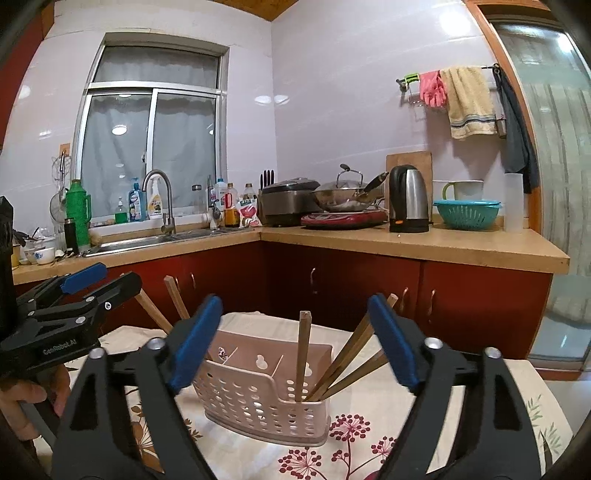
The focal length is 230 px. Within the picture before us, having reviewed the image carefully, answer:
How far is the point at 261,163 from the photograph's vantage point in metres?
1.676

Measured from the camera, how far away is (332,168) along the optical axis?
138.0 cm

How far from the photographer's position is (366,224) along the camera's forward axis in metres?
0.886

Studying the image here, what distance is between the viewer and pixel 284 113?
5.334 ft

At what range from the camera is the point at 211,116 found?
1.558 m

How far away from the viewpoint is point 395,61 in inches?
35.33

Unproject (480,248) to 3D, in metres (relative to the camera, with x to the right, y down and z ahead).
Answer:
(0.426, 0.025, 0.401)

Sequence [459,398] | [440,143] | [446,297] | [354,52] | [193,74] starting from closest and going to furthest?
[459,398], [446,297], [440,143], [354,52], [193,74]

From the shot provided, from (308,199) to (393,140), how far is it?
1.831 ft

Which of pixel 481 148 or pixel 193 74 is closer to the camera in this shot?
pixel 481 148

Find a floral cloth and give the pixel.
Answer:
(369, 436)

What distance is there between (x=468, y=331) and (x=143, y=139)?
6.386 feet

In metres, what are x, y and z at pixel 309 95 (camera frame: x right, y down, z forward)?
(0.096, -1.029, 1.410)

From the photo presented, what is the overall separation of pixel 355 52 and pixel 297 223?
1169mm

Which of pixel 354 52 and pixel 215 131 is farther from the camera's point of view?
pixel 215 131

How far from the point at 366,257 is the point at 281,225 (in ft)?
1.923

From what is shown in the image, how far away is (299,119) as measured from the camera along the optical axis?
1.527m

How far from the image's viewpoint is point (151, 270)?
711 mm

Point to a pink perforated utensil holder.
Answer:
[266, 399]
